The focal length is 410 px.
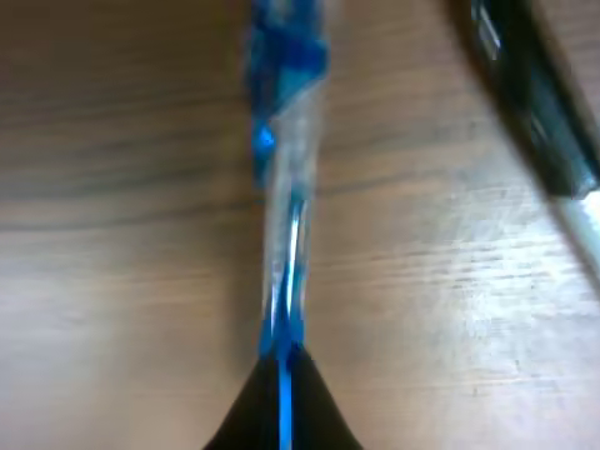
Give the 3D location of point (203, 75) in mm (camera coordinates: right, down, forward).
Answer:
(-22, -34, 92)

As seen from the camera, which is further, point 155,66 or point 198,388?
point 198,388

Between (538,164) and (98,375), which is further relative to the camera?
(98,375)

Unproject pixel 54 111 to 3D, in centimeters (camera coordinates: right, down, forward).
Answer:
(-6.1, -2.8, 9.8)

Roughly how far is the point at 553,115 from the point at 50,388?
7.10 inches

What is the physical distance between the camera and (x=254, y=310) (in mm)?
123

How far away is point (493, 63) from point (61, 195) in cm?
11.2

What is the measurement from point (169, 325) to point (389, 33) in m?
0.104

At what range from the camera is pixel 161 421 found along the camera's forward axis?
0.500 ft

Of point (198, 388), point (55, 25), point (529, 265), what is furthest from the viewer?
point (198, 388)

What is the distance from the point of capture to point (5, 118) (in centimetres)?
9.9

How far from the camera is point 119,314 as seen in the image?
12.8 cm

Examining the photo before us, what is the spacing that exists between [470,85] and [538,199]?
0.034 meters

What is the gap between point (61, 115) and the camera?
0.321ft

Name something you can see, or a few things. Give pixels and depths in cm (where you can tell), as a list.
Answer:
- blue clear-barrelled pen (288, 225)
- black-and-white marker (573, 164): 9.2 cm

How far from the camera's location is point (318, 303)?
12.0 centimetres

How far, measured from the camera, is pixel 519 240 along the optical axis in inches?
4.20

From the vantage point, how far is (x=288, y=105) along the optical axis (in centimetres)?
9.3
